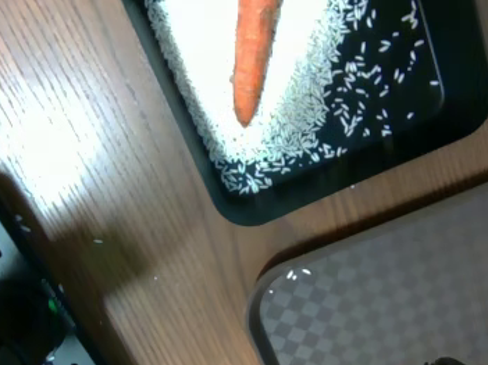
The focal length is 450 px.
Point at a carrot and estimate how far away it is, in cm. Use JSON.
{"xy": [249, 92], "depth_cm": 28.9}
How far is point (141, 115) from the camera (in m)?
0.310
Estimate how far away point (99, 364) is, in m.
0.346
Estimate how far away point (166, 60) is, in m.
0.295
